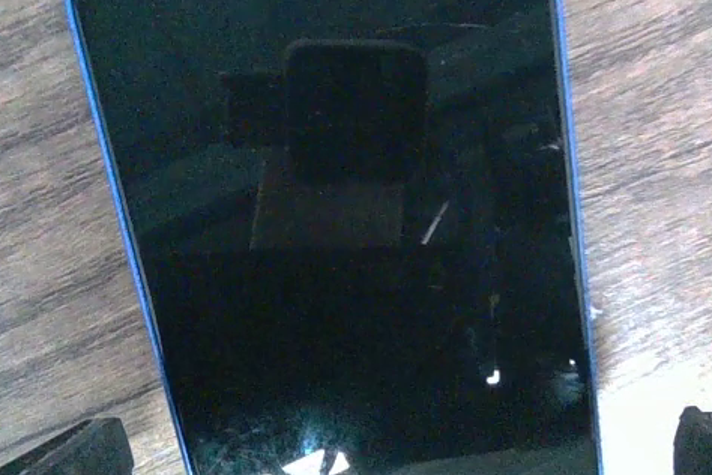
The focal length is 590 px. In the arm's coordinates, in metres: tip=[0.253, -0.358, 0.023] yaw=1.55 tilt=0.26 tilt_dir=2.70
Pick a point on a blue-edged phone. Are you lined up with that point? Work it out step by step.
Blue-edged phone: at (347, 247)
Spot straight below the gripper: (398, 436)
Gap right in the image: about -0.008 m
Gap up in the image: about 0.033 m
Image right, in the arm's axes = (cos(yaw), sin(yaw)) = (cos(1.55), sin(1.55)) = (0.021, 1.000)
Image up, in the arm's axes = (-sin(yaw), cos(yaw)) = (-1.000, 0.021)
Move = gap right * image right + gap up * image up = -0.008 * (0.021, 1.000) + 0.033 * (-1.000, 0.021) = (-0.033, -0.007) m
Goal = tip + move = (0.253, -0.358) + (-0.033, -0.007) = (0.220, -0.365) m
Distance to move = sqrt((-0.033)^2 + (-0.007)^2) = 0.034 m
Lined up (within 0.02 m)? 0.034 >= 0.02, so no
